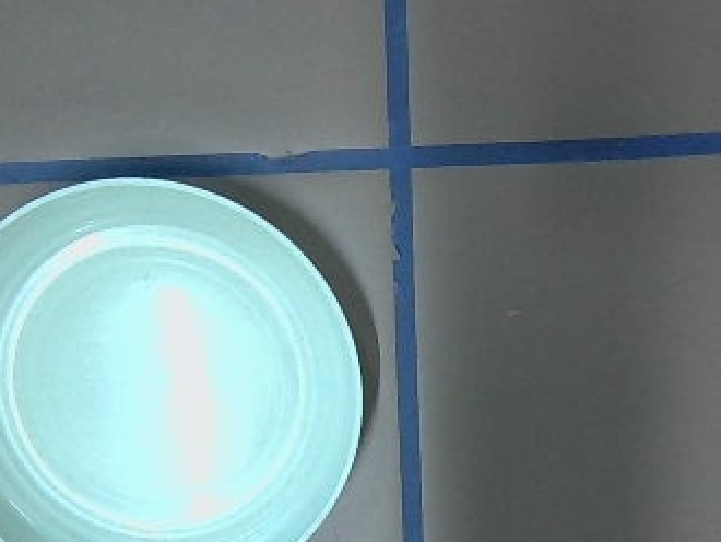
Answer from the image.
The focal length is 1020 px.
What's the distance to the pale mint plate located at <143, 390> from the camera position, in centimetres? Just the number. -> 48.0
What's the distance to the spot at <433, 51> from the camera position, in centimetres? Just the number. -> 45.9
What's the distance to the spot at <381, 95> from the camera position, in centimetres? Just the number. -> 46.3
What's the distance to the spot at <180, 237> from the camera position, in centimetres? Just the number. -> 46.6
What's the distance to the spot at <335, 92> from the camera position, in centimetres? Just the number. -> 46.4
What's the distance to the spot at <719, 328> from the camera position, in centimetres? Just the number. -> 46.8
